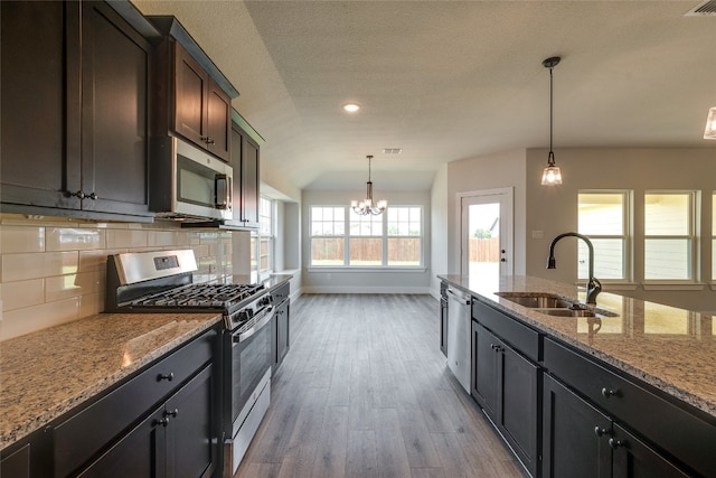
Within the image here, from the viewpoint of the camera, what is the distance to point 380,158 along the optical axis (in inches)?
217

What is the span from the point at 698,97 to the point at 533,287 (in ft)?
8.91

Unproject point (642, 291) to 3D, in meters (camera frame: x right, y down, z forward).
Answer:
(4.43, 0.82, 4.95)

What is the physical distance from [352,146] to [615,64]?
309 centimetres

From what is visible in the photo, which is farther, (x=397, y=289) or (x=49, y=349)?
(x=397, y=289)

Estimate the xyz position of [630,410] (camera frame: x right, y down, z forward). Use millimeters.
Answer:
(873, 548, 1018)

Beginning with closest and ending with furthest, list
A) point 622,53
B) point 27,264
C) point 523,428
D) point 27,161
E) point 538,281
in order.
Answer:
point 27,161 < point 27,264 < point 523,428 < point 622,53 < point 538,281

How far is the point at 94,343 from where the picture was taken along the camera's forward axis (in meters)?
1.17

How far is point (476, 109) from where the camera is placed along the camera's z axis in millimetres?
3406

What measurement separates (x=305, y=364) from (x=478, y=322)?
5.94 ft

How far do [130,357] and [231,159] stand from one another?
175 cm

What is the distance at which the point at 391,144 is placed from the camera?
4.72 meters

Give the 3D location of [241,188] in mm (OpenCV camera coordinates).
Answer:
(-988, -425, 2684)

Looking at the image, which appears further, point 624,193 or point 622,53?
point 624,193

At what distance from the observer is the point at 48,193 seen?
40.2 inches

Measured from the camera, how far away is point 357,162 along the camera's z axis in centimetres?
583

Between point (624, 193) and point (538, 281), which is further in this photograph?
point (624, 193)

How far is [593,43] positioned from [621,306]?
5.98 feet

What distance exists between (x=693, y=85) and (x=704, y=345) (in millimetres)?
3084

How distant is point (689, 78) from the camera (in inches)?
109

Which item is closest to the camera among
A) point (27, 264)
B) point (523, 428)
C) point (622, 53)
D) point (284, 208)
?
point (27, 264)

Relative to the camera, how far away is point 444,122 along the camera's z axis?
3803 millimetres

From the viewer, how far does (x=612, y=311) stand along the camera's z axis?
1.68 metres
